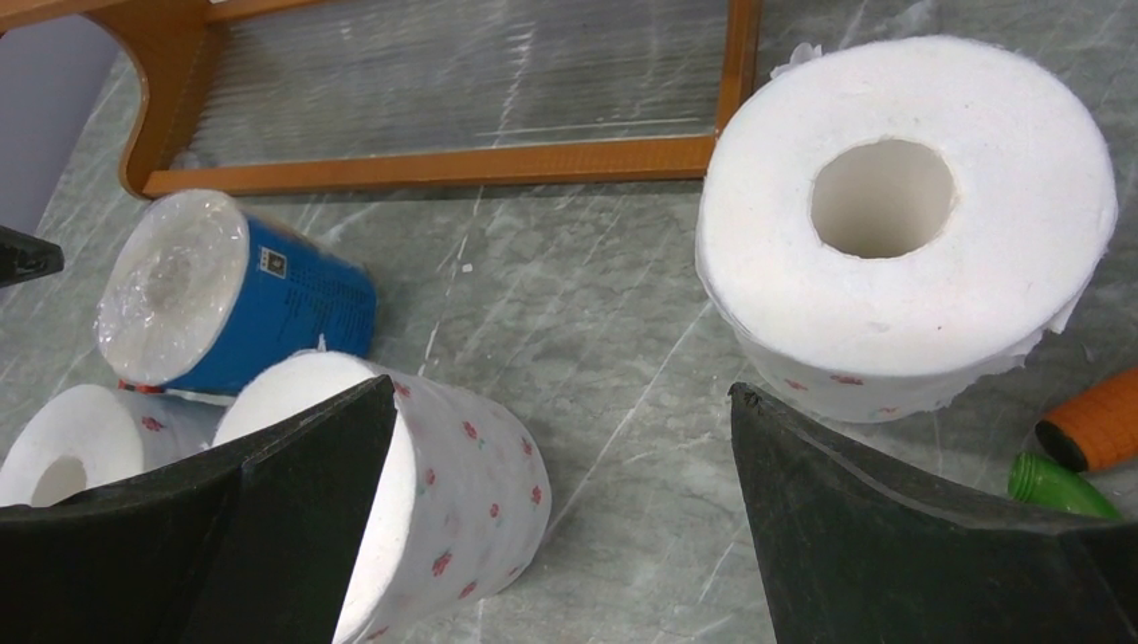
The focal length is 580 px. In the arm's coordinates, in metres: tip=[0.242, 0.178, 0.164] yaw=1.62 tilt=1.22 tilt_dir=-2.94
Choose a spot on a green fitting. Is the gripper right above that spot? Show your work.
Green fitting: pixel (1048, 486)
Spot straight below the gripper: (691, 448)
Error right in the image ≈ 0.137 m
Error up in the image ≈ -0.021 m
Image right, in the arm's axes = (cos(yaw), sin(yaw)) = (cos(1.62), sin(1.62)) = (-0.049, 0.999)
Image up, in the arm's axes = (-sin(yaw), cos(yaw)) = (-0.999, -0.049)
Move = error right × image right + error up × image up = 0.137 × (-0.049, 0.999) + (-0.021) × (-0.999, -0.049) = (0.014, 0.138) m
Goal = tip + move = (0.242, 0.178) + (0.014, 0.138) = (0.256, 0.316) m
Distance to move = √(0.014² + 0.138²) = 0.139 m
Lined up (within 0.02 m)? 0.139 ≥ 0.02, so no
